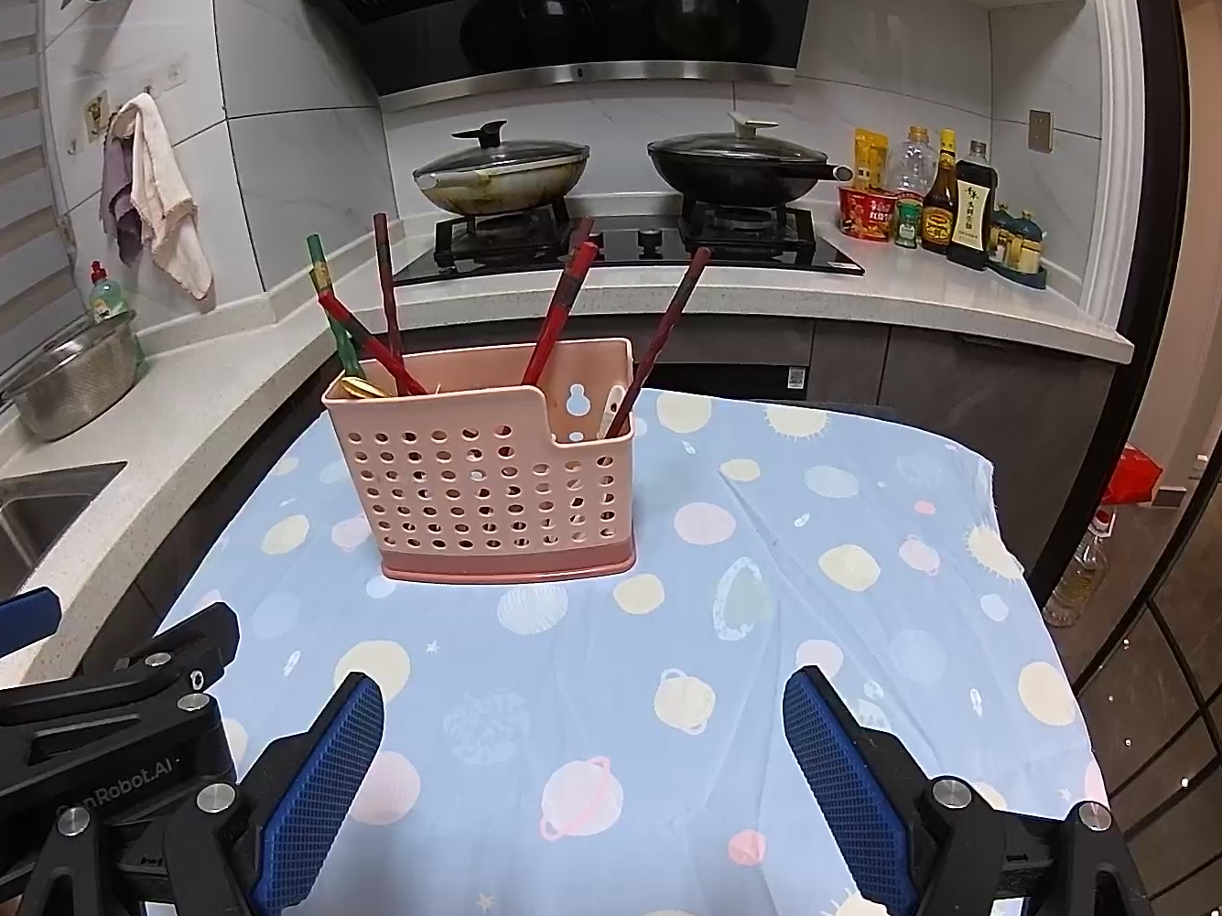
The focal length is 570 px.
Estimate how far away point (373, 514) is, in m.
0.365
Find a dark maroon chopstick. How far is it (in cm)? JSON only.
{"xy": [380, 221], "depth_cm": 30.7}
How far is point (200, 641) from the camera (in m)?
0.123
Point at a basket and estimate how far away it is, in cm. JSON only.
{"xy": [492, 478], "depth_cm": 33.5}
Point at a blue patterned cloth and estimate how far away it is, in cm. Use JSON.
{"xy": [583, 887], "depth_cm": 22.9}
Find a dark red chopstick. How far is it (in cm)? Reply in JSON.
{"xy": [700, 258], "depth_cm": 30.7}
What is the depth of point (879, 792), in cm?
6.6
